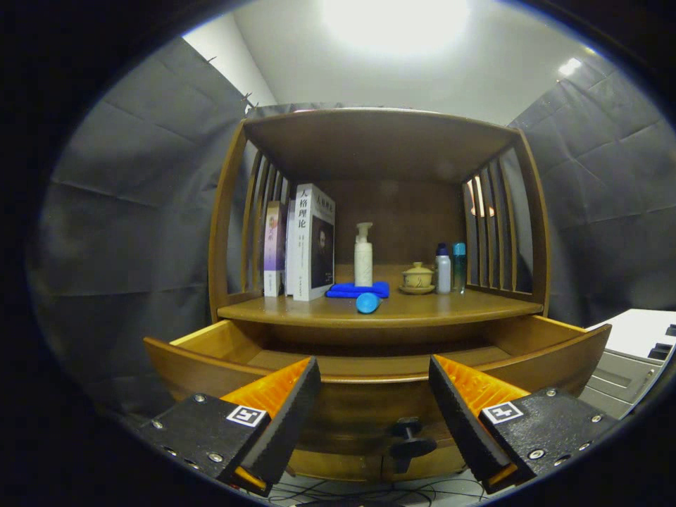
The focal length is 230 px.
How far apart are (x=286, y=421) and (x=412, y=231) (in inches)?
25.60

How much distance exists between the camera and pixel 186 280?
807mm

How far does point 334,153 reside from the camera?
0.504m

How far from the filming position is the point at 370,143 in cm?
44.6

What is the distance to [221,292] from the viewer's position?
0.340m

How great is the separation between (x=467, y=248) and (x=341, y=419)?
613mm

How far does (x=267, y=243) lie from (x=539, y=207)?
21.57 inches

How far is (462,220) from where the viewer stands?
632 millimetres

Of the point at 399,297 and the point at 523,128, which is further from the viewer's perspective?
the point at 523,128

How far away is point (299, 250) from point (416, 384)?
36.5cm

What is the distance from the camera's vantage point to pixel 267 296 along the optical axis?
48.0 centimetres

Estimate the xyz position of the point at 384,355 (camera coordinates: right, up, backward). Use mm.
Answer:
(82, -222, -392)

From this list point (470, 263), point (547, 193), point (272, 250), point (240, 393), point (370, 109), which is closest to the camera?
point (240, 393)

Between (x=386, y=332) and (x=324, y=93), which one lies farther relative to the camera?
(x=324, y=93)

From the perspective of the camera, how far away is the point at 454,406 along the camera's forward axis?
0.243 feet

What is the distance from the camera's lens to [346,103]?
128.4cm

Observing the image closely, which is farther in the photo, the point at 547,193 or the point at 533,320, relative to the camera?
the point at 547,193

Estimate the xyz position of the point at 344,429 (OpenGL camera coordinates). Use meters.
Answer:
(-0.002, -0.181, -0.150)

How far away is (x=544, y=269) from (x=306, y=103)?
1714 mm

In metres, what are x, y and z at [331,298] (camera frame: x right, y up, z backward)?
(-0.015, -0.108, -0.473)

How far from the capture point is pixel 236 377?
156 millimetres

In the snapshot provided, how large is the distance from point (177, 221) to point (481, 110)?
2363 millimetres

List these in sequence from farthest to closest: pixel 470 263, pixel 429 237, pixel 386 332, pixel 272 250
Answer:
1. pixel 429 237
2. pixel 470 263
3. pixel 272 250
4. pixel 386 332
